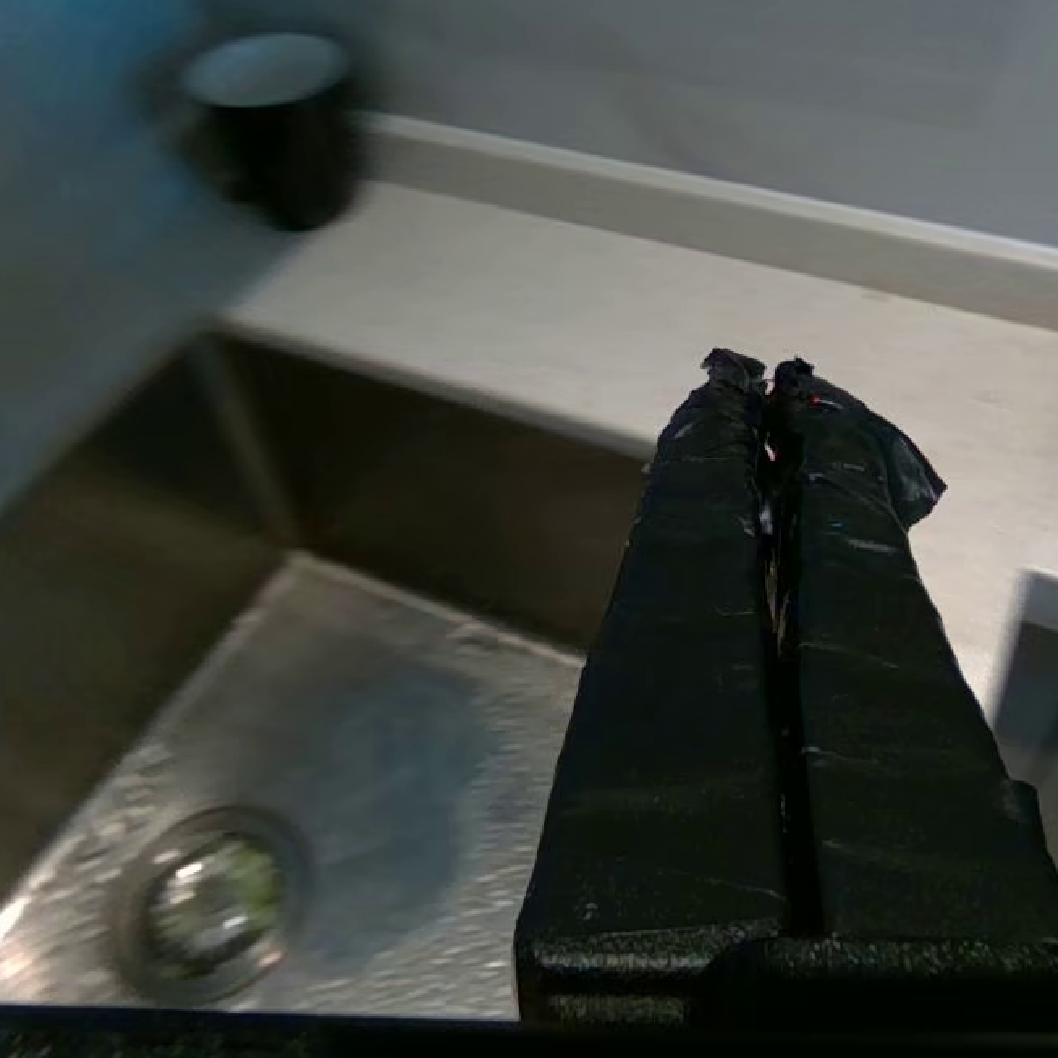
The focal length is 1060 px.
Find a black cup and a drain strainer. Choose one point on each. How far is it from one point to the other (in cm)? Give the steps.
Black cup: at (269, 81), depth ~ 64.5 cm
Drain strainer: at (211, 893), depth ~ 62.6 cm
Difference in the image plane ~ 49.2 cm
Depth difference = 64.5 - 62.6 = 1.9 cm
Total distance = sqrt(difference in the image plane**2 + depth difference**2) = sqrt(49.2**2 + 1.9**2) = 49.2 cm
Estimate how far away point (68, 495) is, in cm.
59.1
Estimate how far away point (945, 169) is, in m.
0.572
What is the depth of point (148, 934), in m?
0.611
